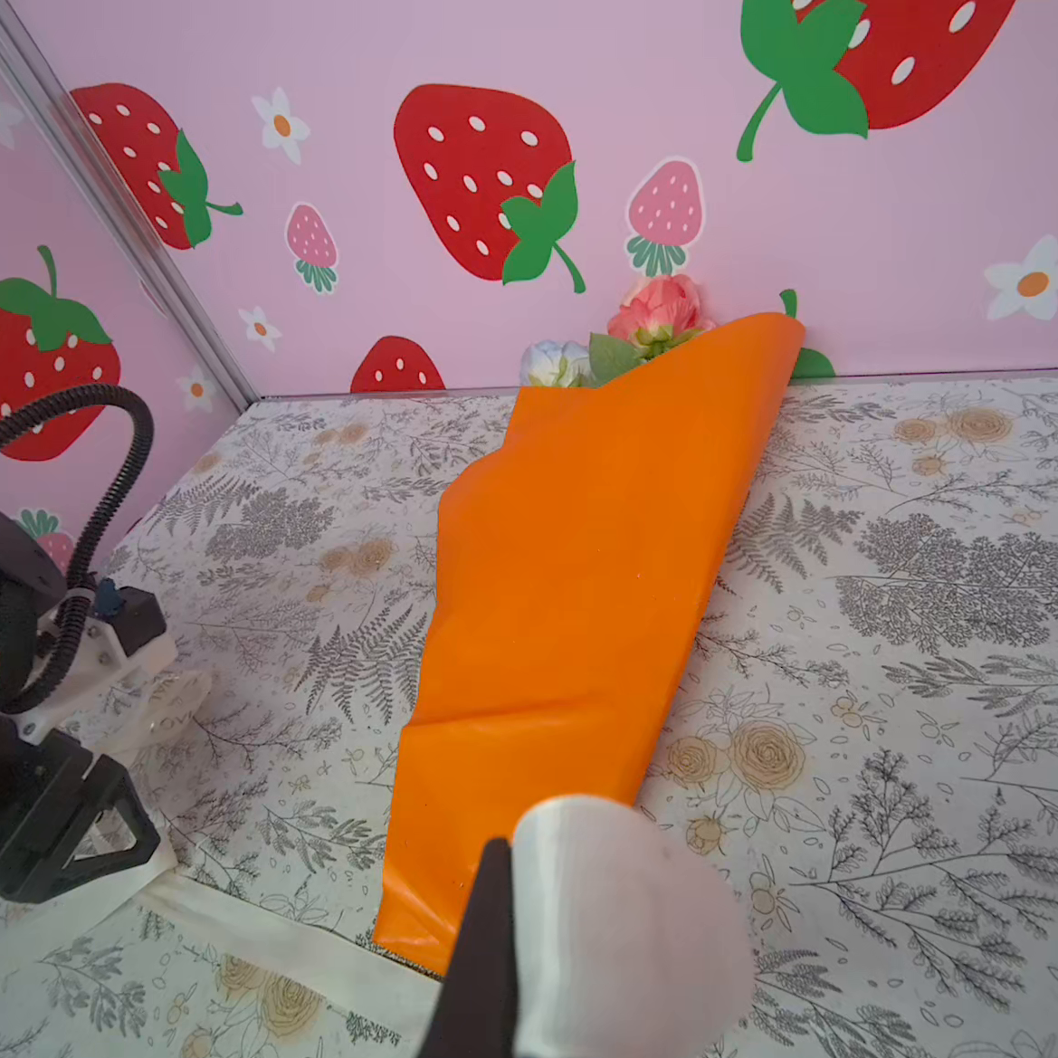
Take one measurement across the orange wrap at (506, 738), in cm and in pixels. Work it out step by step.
Physical size ~ 41.7 cm
Edge pixels: (424, 965), (641, 367)
Apparent size = sqrt((641 - 424)**2 + (965 - 367)**2) = 636 px
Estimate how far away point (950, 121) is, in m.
0.421
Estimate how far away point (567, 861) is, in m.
0.083
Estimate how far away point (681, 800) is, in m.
0.342
